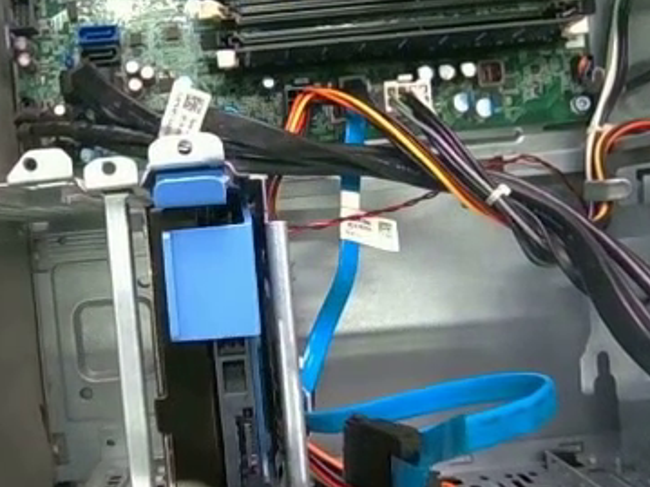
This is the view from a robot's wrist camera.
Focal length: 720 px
Is the blue plastic block at pixel (x=212, y=279) narrow enough to be grasped by fingers that can open only to 4.1 cm?
yep
If we moved the small white sticker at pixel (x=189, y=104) instead of the camera, which way sideways would it need to go to be horizontally centred in the photo?
right
If the small white sticker were slid to the blue plastic block at pixel (x=212, y=279), which way would it move in the image, down or up?
down
